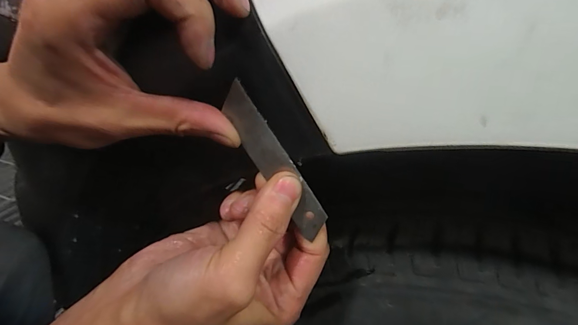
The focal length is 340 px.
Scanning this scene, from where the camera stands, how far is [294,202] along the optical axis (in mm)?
171

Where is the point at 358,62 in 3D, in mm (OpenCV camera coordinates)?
(29, -41, 139)

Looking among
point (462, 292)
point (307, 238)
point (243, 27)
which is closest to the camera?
point (243, 27)

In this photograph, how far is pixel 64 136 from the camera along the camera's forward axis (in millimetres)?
163

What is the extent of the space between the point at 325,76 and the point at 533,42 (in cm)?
7.5

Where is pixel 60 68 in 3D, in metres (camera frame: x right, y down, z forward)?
(-0.094, -0.039, 0.138)

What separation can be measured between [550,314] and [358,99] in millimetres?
172

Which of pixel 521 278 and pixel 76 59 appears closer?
pixel 76 59

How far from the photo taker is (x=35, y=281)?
0.349 m

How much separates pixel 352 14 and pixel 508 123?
7.4 cm

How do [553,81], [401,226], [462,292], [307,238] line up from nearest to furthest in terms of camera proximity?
[553,81] → [307,238] → [462,292] → [401,226]

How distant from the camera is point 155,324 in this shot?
0.155 meters

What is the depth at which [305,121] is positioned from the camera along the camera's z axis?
15.9 cm

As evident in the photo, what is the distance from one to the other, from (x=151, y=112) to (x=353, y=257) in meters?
0.165

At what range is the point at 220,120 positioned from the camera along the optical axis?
164 mm

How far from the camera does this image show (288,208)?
0.550 ft

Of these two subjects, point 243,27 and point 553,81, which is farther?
point 243,27

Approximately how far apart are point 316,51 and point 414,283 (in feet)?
0.530

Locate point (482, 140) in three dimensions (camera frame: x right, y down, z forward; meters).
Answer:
(0.077, -0.009, 0.134)

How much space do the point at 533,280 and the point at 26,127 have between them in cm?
28.6

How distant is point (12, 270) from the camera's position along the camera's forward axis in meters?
0.322

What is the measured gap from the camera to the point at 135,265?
188mm

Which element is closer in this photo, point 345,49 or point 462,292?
point 345,49
